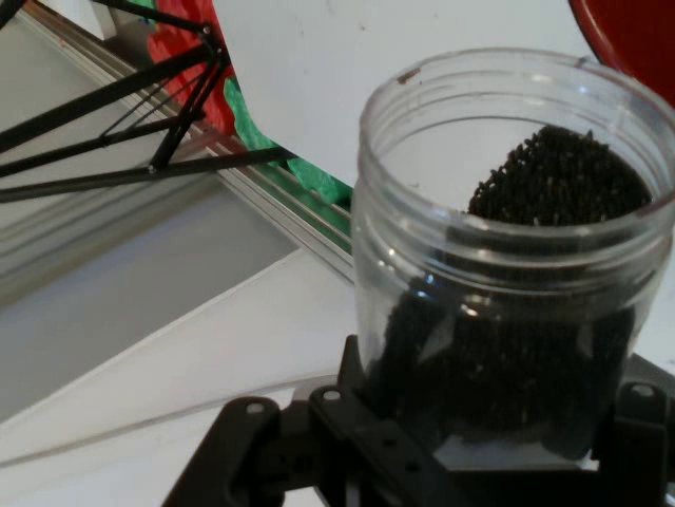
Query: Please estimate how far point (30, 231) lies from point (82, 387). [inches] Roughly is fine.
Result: 12in
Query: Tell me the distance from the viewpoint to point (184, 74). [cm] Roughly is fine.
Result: I'd estimate 102cm.
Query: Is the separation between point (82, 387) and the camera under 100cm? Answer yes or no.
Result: yes
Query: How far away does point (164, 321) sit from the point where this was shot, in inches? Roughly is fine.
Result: It's about 32in away.
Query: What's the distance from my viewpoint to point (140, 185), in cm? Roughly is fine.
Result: I'd say 100cm.
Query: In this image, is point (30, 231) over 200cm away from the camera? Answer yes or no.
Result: no
